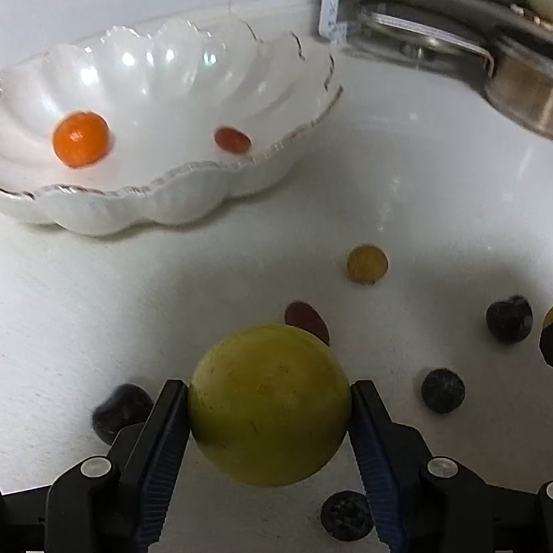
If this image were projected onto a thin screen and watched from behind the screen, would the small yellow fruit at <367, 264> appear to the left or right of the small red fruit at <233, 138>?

Left.

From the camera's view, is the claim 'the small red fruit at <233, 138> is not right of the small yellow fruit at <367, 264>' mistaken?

No.

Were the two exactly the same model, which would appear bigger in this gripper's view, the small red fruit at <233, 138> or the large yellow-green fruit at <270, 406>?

The large yellow-green fruit.

